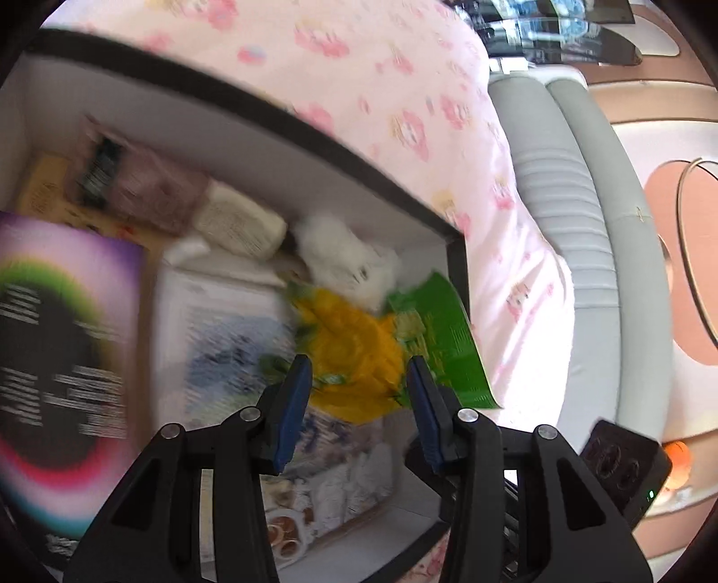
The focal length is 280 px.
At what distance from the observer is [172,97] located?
0.198ft

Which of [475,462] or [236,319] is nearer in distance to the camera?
[475,462]

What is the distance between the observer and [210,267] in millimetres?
126

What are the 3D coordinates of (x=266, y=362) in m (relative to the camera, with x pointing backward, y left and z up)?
(-0.141, 0.049, -0.038)

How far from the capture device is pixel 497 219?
0.422 m

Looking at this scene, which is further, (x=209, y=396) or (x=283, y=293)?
(x=283, y=293)

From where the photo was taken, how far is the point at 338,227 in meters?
0.166

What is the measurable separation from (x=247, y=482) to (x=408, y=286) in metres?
0.181

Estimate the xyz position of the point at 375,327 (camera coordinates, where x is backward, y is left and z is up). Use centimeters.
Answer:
(-15.8, -1.1, -2.0)

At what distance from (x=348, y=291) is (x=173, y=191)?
118 mm

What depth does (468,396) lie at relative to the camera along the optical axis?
16.8 cm

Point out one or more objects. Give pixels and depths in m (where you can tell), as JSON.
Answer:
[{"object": "purple-ringed booklet", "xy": [63, 350]}, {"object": "pink packet", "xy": [148, 189], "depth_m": 0.088}, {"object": "cream pouch", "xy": [242, 222], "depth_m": 0.127}]

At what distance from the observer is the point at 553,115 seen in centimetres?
67.6

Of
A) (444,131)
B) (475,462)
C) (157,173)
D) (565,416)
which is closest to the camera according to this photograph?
(475,462)

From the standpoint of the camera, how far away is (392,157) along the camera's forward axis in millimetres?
293

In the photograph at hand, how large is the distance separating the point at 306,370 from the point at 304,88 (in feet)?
0.801

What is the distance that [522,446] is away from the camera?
63mm

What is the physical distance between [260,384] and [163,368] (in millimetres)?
55
